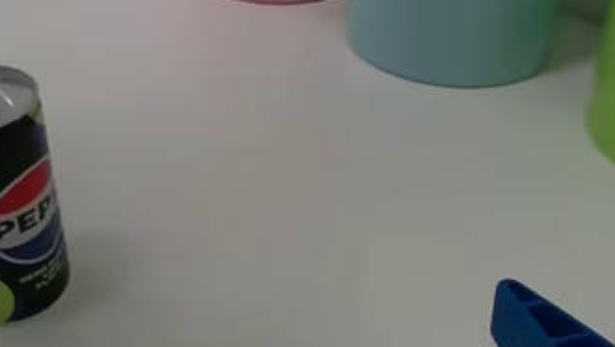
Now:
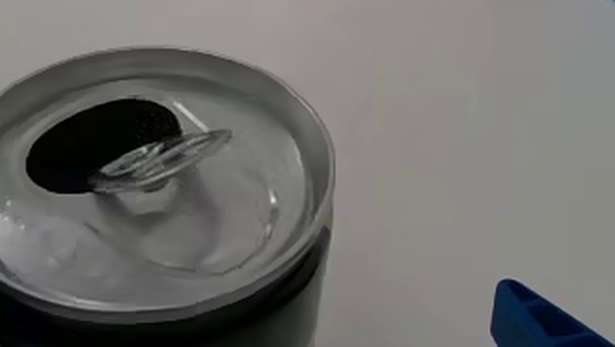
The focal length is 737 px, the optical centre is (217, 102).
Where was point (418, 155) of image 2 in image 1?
[192, 142]
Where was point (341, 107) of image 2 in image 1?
[156, 119]
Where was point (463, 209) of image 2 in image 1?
[206, 167]
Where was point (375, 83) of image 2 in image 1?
[182, 105]
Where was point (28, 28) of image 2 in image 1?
out of view
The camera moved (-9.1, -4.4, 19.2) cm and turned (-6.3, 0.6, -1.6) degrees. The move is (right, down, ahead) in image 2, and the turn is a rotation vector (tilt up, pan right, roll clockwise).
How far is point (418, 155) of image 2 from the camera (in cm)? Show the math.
Match in image 1: (192, 142)
Lens distortion: small
Without the rotation = (192, 142) rotated by (6.3, -0.6, 1.6) degrees = (184, 60)
Disparity in x = 184 - 418 = -234 px
Pixels from centre = 184 - 217 = -33 px
Depth = (focal length · move right - pixels from centre · move ahead) / disparity = (737 · (-9.1) - (-33) · 19.2) / (-234) = (-6706.7 - (-633.6)) / (-234) = -6073.1 / (-234) = 26.0 cm
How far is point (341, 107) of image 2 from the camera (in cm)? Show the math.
Match in image 1: (156, 119)
Lens distortion: small
Without the rotation = (156, 119) rotated by (6.3, -0.6, 1.6) degrees = (149, 36)
Disparity in x = 149 - 341 = -192 px
Pixels from centre = 149 - 217 = -68 px
Depth = (focal length · move right - pixels from centre · move ahead) / disparity = (737 · (-9.1) - (-68) · 19.2) / (-192) = (-6706.7 - (-1305.6)) / (-192) = -5401.1 / (-192) = 28.1 cm
